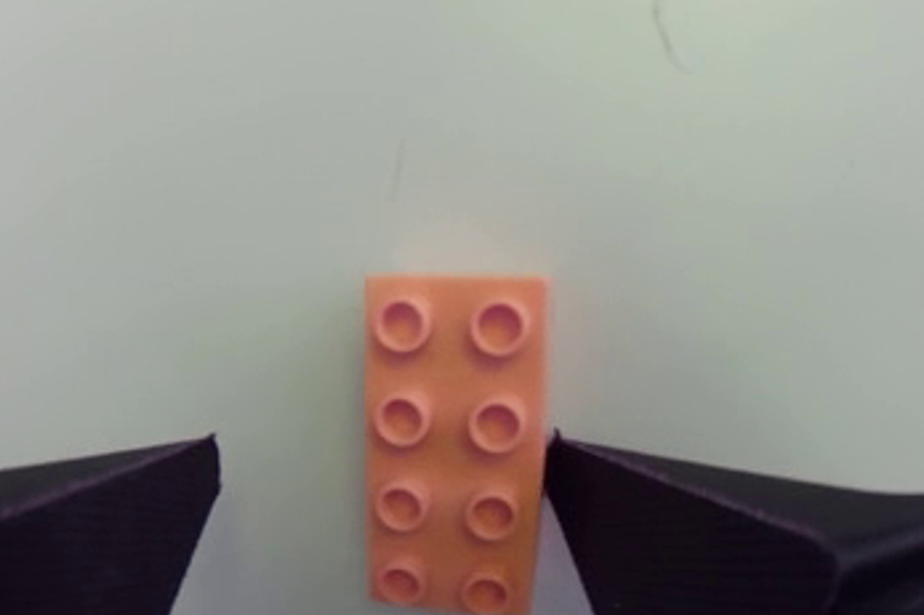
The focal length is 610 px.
How wide does the hand have to open to take the orange two-by-four brick at [456, 440]?
Answer: Approximately 3.1cm.
the depth at the orange two-by-four brick at [456, 440]?
Answer: Approximately 10.0cm.
